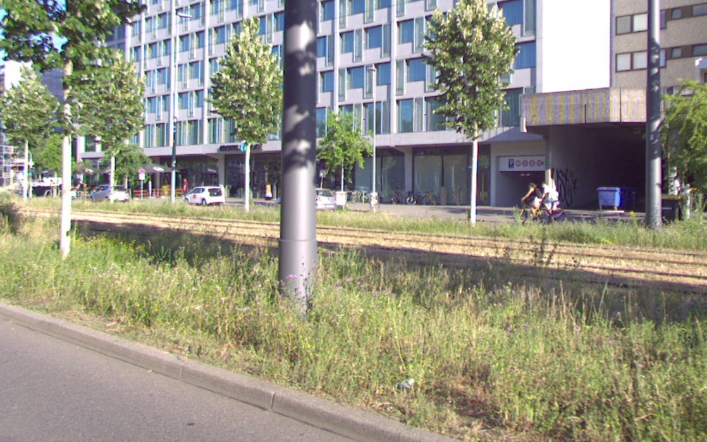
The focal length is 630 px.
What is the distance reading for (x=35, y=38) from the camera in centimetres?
928

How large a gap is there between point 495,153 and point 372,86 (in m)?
10.8

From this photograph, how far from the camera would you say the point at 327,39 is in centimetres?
4977

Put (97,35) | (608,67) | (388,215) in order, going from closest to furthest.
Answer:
(97,35), (388,215), (608,67)

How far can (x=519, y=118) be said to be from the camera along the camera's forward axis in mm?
35576

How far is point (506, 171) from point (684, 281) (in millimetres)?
34510

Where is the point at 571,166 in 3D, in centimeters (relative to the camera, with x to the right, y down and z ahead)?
(1430, -344, 4036)

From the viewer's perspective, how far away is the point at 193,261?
923cm

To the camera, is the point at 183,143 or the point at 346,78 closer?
the point at 346,78

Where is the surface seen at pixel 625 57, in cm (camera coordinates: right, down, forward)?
(2052, -1187, 4554)

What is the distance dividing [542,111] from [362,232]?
70.1 feet

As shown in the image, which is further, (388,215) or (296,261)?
(388,215)

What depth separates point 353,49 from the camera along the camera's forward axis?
47.8m

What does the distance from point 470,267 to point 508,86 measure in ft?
29.2

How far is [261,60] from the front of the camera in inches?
933

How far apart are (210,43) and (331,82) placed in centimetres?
1693

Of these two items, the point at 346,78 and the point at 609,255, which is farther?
the point at 346,78

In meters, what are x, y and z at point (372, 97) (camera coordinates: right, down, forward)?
(1.22, -7.36, 38.01)

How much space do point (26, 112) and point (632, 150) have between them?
42911 millimetres

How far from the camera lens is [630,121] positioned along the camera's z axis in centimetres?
3197

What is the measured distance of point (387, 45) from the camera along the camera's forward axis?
45440 millimetres

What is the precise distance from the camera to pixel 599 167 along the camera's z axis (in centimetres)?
4395

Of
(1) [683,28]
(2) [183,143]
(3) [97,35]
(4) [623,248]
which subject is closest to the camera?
(3) [97,35]
